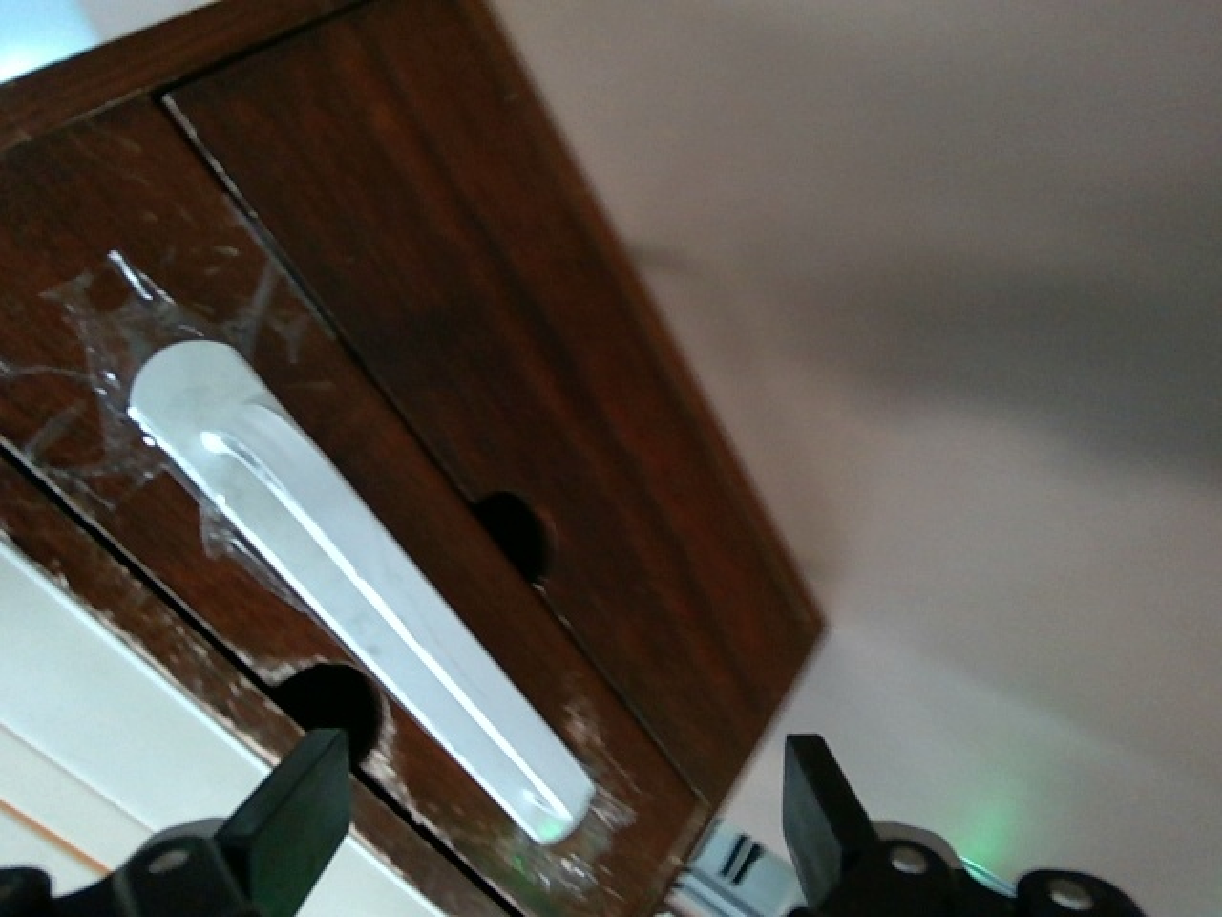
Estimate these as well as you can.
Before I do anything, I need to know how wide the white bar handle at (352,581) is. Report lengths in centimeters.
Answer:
3.2
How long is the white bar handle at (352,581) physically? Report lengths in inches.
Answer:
8.0
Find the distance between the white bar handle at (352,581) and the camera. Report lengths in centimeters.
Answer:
21.1
